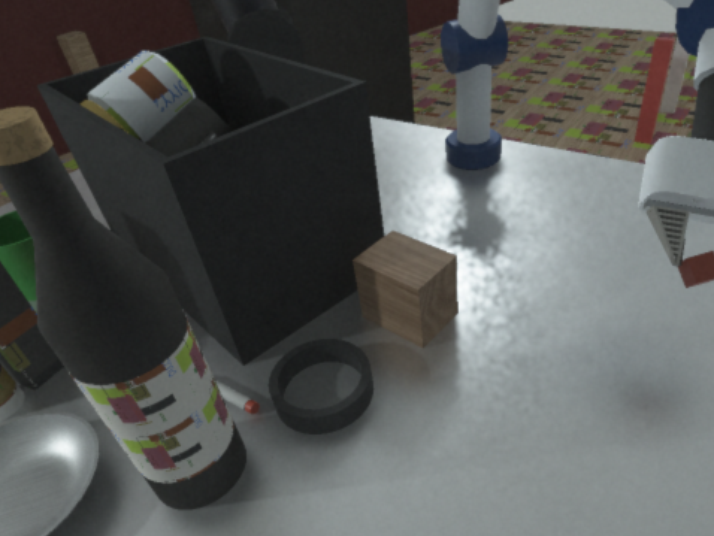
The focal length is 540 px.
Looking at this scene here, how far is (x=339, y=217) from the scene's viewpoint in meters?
0.550

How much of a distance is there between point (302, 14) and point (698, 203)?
2021mm

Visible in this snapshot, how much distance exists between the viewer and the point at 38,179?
0.284m

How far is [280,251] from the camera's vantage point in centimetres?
51.7

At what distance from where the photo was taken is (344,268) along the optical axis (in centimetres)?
58.4

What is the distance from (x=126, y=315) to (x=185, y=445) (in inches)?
4.65

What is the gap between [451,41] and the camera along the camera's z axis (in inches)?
28.03

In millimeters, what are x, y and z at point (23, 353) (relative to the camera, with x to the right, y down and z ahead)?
(-315, 82, 539)

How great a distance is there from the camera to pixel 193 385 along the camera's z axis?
37.4 cm

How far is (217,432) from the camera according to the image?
0.406 m

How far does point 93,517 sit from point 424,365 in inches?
11.79

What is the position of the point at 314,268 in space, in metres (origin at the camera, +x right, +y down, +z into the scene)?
(-0.042, 0.000, 0.555)

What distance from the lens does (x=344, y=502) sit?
41.2 cm

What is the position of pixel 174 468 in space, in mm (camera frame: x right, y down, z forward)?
(-130, 143, 393)

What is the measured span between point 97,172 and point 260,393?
29.7 centimetres

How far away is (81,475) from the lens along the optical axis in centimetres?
45.8

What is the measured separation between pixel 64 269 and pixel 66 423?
0.806 ft

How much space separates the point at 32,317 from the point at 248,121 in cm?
33.4
